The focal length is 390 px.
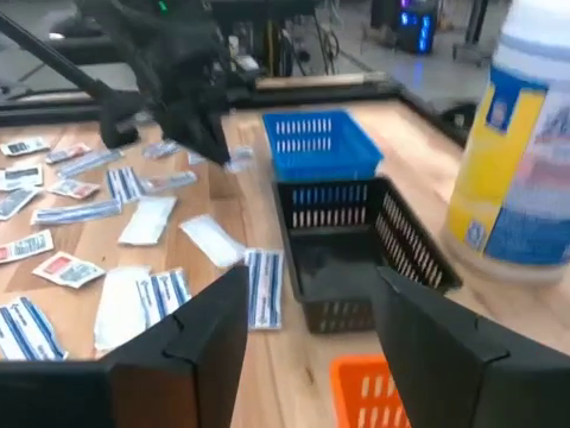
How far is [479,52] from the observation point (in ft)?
13.663

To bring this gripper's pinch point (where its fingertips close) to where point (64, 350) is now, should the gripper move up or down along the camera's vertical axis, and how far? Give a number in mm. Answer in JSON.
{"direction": "down", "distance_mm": 77}

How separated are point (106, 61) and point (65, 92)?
0.240 metres

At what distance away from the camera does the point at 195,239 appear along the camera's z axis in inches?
14.67

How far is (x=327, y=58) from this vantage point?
328.5 cm

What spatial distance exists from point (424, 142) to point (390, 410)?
0.448 meters

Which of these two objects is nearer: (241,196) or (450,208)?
(450,208)

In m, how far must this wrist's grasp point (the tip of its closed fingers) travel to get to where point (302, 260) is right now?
0.240

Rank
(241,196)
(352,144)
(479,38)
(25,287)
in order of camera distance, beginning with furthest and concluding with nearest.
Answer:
(479,38), (352,144), (241,196), (25,287)

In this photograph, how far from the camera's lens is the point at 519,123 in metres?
0.269

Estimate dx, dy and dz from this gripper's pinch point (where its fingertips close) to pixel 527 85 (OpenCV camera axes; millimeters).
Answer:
(152, -104, 148)

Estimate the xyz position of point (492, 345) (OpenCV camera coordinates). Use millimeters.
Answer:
(34, 22, 64)

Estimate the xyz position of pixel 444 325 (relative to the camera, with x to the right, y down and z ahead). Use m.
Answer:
(0.029, 0.020, 0.071)

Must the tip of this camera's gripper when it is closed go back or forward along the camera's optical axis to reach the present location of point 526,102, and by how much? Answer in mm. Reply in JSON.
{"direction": "forward", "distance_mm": 152}

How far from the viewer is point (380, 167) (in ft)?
1.646

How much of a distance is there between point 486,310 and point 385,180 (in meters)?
0.139

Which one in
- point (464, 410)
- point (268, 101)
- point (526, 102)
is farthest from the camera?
point (268, 101)

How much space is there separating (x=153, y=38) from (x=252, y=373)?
32.3cm

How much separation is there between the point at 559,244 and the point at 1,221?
516 millimetres

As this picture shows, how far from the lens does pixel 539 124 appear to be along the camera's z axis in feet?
0.856

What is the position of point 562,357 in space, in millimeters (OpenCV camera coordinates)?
(44, 23, 62)

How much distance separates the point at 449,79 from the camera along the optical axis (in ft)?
11.309

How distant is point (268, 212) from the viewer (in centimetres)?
41.5

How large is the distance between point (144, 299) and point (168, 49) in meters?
0.238

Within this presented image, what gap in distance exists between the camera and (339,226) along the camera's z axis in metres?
0.387

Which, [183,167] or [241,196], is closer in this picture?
[241,196]

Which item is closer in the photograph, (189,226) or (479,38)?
(189,226)
